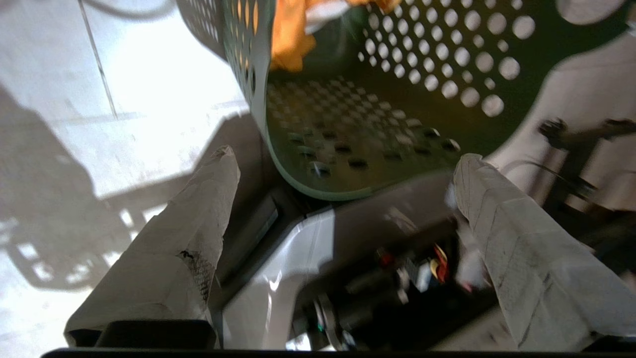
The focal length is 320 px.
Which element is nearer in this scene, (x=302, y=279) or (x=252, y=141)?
(x=302, y=279)

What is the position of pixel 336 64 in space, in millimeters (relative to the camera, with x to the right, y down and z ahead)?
(25, -172, 470)

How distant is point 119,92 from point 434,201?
0.452 metres

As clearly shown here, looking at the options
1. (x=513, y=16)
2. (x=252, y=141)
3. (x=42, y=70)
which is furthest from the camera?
(x=252, y=141)

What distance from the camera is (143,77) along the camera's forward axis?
0.440 m

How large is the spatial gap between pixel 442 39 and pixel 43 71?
0.472m

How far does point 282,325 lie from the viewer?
1.299 ft

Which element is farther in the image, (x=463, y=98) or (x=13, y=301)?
(x=13, y=301)

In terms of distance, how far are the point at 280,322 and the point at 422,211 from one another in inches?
9.11

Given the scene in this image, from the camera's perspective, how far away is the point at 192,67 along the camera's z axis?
0.465 metres

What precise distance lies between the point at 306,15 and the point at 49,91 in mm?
334

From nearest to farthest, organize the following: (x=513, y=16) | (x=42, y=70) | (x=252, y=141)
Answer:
(x=513, y=16) < (x=42, y=70) < (x=252, y=141)

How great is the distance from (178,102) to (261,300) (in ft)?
1.013

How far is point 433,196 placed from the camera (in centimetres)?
42.8

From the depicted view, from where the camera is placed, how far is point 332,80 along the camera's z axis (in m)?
0.460

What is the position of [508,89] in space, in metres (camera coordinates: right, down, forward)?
(0.175, -0.087, 0.296)

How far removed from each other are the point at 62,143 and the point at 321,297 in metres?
0.398

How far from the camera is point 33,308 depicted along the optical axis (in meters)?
0.489

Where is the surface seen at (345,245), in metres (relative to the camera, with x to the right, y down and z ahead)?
(0.031, 0.077, 0.393)

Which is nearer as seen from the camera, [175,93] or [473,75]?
[473,75]

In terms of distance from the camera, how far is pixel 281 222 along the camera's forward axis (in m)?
0.360

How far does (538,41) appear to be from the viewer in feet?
0.874

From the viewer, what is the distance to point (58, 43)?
1.259ft
